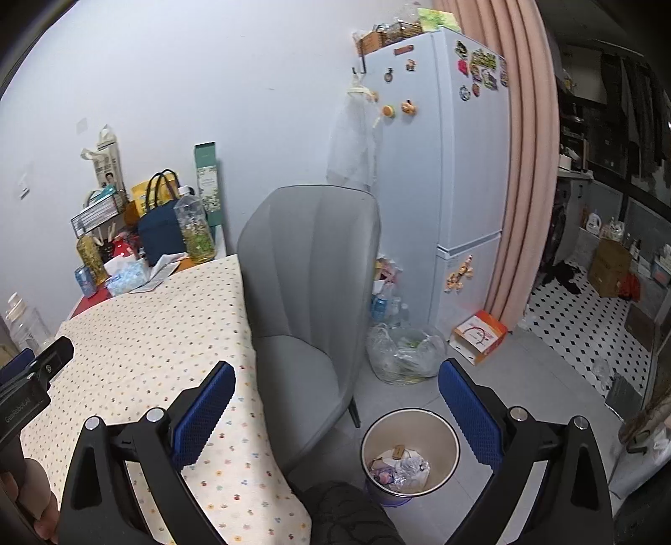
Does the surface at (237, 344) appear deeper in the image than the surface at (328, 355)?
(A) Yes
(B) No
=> (B)
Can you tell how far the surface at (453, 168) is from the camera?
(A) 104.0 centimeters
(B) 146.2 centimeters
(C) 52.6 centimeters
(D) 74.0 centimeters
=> (D)
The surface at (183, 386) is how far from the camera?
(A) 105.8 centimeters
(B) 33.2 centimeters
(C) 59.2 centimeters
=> (B)
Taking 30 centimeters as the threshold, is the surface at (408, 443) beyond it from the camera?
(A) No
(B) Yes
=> (B)
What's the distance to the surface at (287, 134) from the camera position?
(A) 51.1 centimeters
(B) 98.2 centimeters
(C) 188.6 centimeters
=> (B)
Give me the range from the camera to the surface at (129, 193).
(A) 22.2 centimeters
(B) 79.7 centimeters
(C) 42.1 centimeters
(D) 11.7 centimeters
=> (B)
